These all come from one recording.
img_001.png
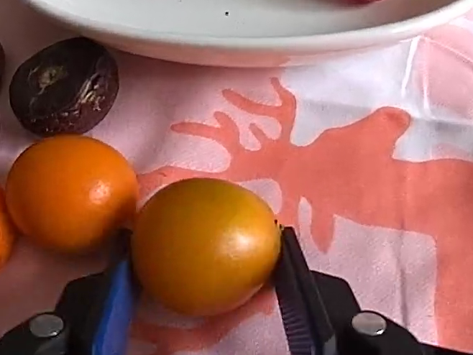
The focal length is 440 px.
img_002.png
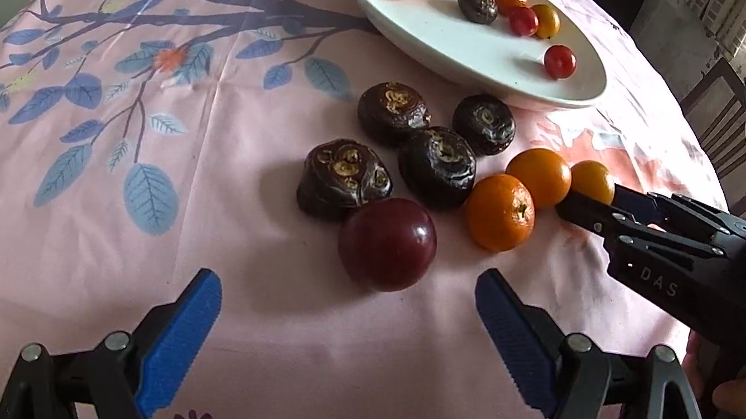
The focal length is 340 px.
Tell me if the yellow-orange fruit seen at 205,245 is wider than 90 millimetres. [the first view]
No.
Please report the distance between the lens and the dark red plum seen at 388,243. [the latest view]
Approximately 123 millimetres.
